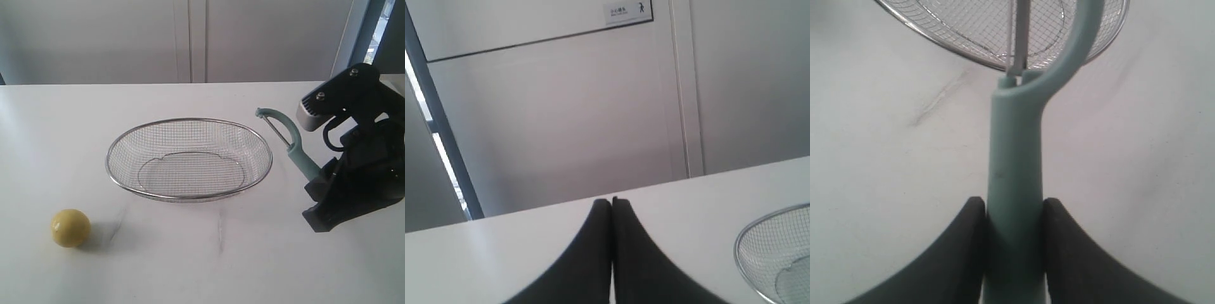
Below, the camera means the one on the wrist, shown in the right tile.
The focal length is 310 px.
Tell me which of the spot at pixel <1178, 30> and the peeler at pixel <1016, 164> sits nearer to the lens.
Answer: the peeler at pixel <1016, 164>
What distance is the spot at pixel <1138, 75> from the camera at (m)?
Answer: 0.349 m
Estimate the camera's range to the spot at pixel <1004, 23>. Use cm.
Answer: 33.9 cm
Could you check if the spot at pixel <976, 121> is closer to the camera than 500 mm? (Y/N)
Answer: Y
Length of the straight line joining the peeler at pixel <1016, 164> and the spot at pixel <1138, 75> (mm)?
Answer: 292 mm
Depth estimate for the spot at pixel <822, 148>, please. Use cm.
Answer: 29.0 cm
